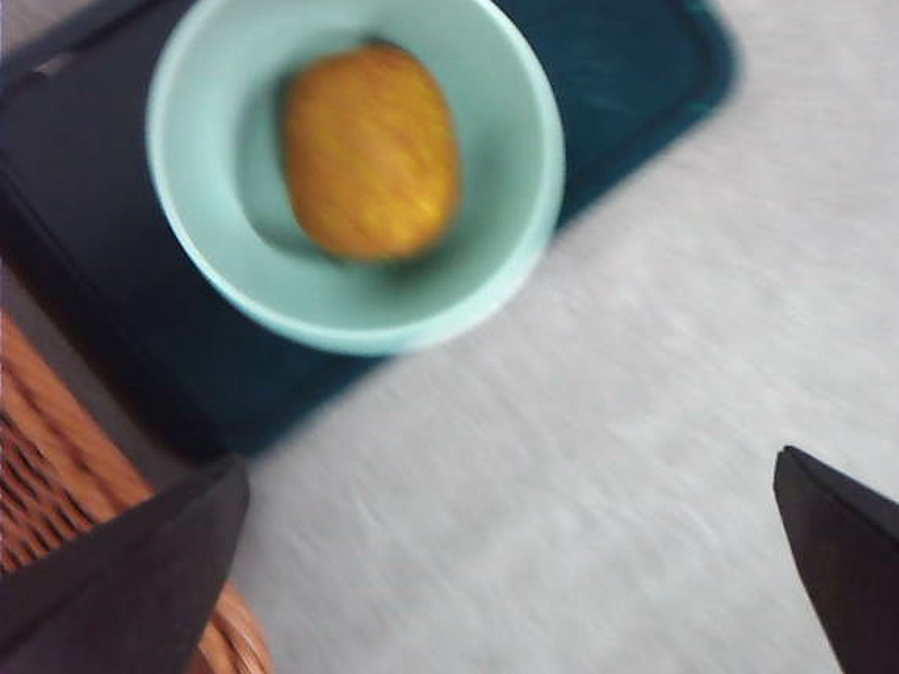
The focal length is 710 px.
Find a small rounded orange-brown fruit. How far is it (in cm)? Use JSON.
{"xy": [371, 154], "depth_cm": 23.1}
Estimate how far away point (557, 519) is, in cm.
28.5
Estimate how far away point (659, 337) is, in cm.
29.5
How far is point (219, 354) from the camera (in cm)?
26.1
